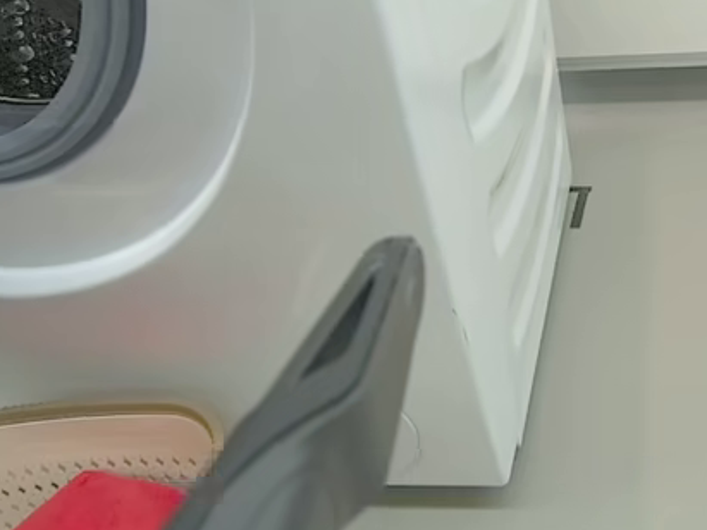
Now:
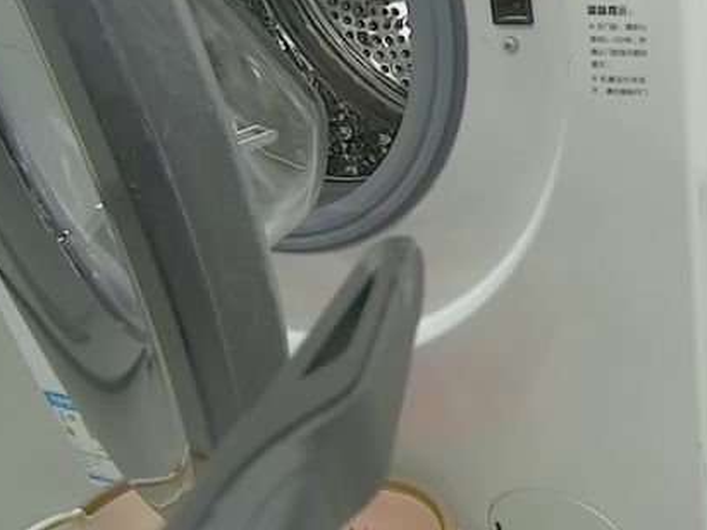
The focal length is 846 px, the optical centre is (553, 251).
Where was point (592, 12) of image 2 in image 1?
out of view
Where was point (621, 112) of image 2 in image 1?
out of view
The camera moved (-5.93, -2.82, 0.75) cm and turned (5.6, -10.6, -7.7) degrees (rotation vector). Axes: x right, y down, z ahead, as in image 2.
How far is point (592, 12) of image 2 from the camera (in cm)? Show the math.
In image 1: out of view, so can't triangulate
Estimated depth: about 39.6 cm
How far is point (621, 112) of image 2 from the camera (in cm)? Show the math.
In image 1: out of view, so can't triangulate
Estimated depth: about 41.5 cm
